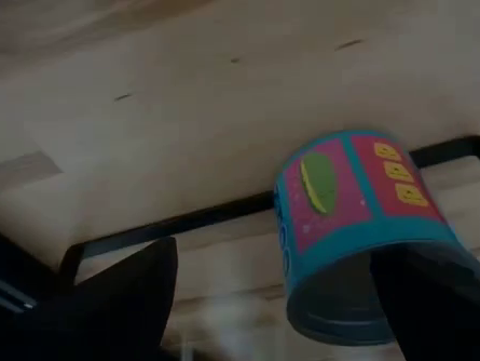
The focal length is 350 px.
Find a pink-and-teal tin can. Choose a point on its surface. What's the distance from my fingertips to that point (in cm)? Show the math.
Where the fingertips would meet: at (282, 258), depth: about 11.0 cm
Pink-and-teal tin can: at (361, 231), depth: about 10.2 cm
Ahead = object depth - fingertip depth = 10.2 - 11.0 = -0.8 cm
Right of the fingertips: about 2.2 cm
Down from the fingertips: about -0.9 cm
Total distance = sqrt(ahead^2 + right^2 + down^2) = sqrt((-0.8)^2 + 2.2^2 + (-0.9)^2) = 2.5 cm
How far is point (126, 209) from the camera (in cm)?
16.0
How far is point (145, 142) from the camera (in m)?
0.133
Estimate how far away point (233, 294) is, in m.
0.227
